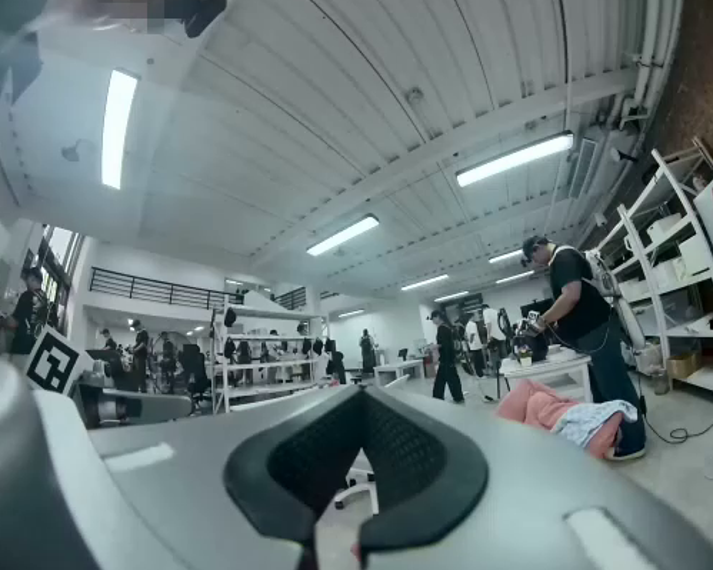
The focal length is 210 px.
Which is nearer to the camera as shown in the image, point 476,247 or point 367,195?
point 367,195

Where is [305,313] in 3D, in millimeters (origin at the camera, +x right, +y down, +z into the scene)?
(-939, 522, 3873)

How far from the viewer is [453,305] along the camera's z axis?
5.011 metres

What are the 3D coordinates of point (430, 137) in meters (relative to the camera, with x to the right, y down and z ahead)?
(0.708, -1.429, 1.768)

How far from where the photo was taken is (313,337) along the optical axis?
3762 mm

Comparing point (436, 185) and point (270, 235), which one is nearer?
point (436, 185)

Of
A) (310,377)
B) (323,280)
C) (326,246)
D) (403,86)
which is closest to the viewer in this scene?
(403,86)

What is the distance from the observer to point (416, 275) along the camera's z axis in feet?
16.316

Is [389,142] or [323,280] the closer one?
[389,142]

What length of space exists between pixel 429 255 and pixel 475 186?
6.508ft

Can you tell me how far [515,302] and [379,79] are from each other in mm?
5373

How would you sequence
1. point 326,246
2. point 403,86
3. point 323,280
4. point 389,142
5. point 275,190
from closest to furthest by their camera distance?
1. point 403,86
2. point 389,142
3. point 275,190
4. point 326,246
5. point 323,280

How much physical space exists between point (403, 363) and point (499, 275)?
10.111 feet

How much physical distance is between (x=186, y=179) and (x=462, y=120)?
2.859 metres

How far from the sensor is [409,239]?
146.87 inches

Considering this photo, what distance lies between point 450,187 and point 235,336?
350.1 cm

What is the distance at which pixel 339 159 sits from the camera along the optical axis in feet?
6.481

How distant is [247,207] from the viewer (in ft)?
8.211

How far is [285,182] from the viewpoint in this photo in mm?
2180

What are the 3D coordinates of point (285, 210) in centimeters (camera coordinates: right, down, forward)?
(-93.9, -96.5, 266.5)

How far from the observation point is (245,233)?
3038mm

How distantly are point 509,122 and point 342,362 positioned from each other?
4095 mm

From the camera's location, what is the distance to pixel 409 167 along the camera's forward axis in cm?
196.0
